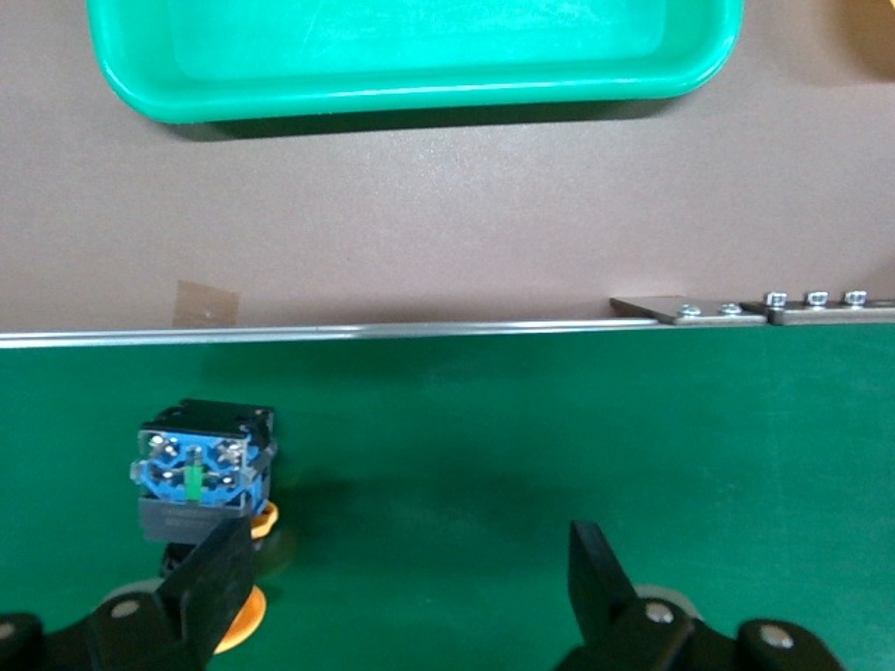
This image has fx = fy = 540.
Seen from the wrist camera, the green tray at pixel (188, 62) is offset from the fingertips by 102 millimeters to the left.
To be level with the green tray at pixel (188, 62), the gripper must still advance 90 millimeters.
